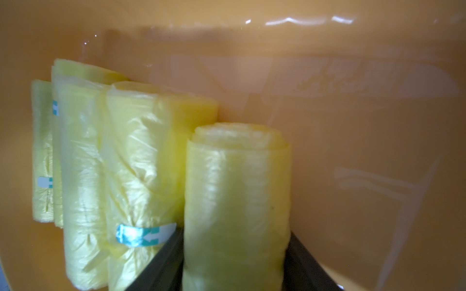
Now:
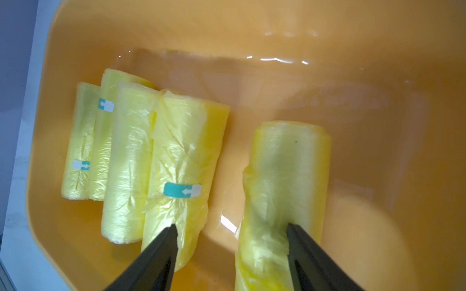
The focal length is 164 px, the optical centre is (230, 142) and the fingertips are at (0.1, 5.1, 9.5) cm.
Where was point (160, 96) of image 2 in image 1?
[104, 93]
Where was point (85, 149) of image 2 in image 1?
[50, 164]
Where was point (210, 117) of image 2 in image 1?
[178, 121]
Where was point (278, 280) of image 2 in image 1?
out of view
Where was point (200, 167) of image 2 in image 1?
[169, 198]
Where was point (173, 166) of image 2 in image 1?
[124, 201]
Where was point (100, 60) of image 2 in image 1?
[61, 49]
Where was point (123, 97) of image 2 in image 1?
[60, 98]
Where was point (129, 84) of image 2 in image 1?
[67, 79]
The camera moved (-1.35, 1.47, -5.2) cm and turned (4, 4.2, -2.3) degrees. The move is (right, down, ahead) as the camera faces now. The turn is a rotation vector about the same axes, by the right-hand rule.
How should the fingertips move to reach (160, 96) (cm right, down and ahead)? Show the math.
Same point in image 1: (104, 93)
Lens distortion: small
Corrected for the turn = (104, 93) rotated by (-4, -4.2, 2.3) degrees = (89, 97)
Disparity in x = 89 - 160 = -71 px
Pixels from centre = 89 - 230 = -141 px
Depth = (focal length * move right - pixels from centre * move ahead) / disparity = (164 * (-1.35) - (-141) * (-5.2)) / (-71) = (-221.4 - 733.2) / (-71) = -954.6 / (-71) = 13.4 cm
Right of the camera ≈ -5.7 cm
Down from the camera ≈ -3.5 cm
Offset = (right, down, depth) - fingertips = (-5.7, -3.5, 13.4) - (0.1, 5.1, 9.5) = (-5.8, -8.6, 3.9) cm
Would closing now pinch that exact spot? no
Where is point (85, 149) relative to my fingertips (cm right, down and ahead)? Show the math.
Same point in image 1: (50, 164)
Lens distortion: small
Corrected for the turn = (50, 164) rotated by (-4, -4.2, 2.3) degrees = (18, 170)
Disparity in x = 18 - 85 = -67 px
Pixels from centre = 18 - 230 = -212 px
Depth = (focal length * move right - pixels from centre * move ahead) / disparity = (164 * (-1.35) - (-212) * (-5.2)) / (-67) = (-221.4 - 1102.4) / (-67) = -1323.8 / (-67) = 19.8 cm
Right of the camera = (x - centre x) * depth / focal length = (85 - 230) * 19.8 / 164 = -17.5 cm
Down from the camera = (y - centre y) * depth / focal length = (149 - 142) * 19.8 / 164 = 0.8 cm
Offset = (right, down, depth) - fingertips = (-17.5, 0.8, 19.8) - (0.1, 5.1, 9.5) = (-17.6, -4.3, 10.3) cm
Would closing now pinch that exact spot? no
